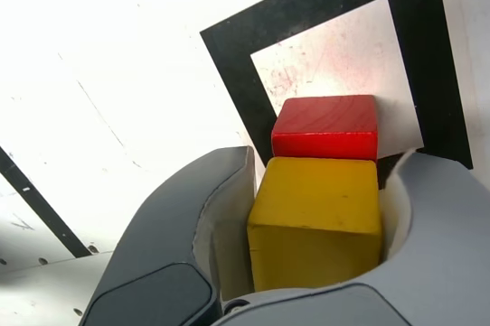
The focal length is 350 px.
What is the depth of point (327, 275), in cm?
11.0
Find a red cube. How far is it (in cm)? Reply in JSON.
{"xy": [326, 125], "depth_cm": 13.7}
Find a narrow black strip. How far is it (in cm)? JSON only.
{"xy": [8, 173], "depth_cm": 25.1}
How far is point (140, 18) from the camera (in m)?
0.17
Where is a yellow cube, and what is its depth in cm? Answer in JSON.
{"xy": [316, 223], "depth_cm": 10.5}
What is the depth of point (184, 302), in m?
0.07
